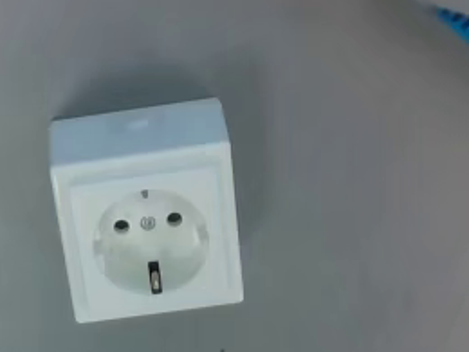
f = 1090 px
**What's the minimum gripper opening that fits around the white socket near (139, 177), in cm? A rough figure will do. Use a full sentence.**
The physical width of the white socket near (139, 177) comes out to 6 cm.

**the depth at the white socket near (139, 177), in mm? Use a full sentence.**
Looking through the camera, the white socket near (139, 177) is about 359 mm away.

